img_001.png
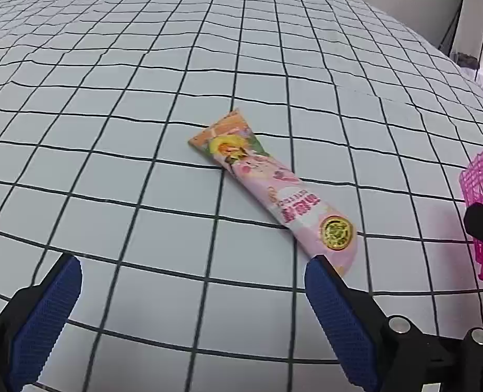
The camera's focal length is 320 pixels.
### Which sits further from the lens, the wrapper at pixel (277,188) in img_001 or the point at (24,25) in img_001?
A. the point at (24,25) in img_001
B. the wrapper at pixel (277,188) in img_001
A. the point at (24,25) in img_001

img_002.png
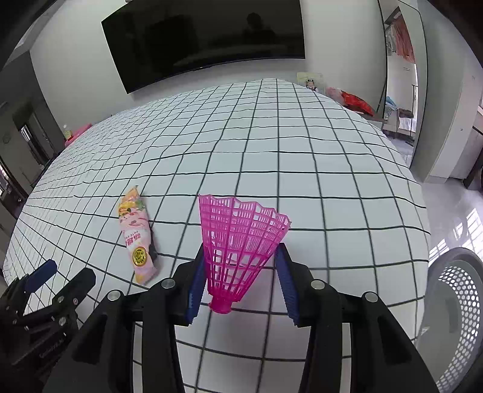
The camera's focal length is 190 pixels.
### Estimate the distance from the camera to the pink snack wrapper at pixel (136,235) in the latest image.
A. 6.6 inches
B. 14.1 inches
A. 6.6 inches

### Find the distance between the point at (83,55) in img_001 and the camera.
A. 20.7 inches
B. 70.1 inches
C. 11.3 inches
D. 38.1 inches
C. 11.3 inches

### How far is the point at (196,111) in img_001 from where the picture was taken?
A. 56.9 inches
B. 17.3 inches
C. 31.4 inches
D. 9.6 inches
D. 9.6 inches

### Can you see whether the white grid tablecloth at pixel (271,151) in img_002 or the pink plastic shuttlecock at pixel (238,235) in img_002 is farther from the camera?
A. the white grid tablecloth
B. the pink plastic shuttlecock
A. the white grid tablecloth

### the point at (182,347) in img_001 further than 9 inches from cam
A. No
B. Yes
A. No

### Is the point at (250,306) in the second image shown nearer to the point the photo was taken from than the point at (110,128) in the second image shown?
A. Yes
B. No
A. Yes

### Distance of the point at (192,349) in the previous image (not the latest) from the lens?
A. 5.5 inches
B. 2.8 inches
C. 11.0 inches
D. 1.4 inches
A. 5.5 inches

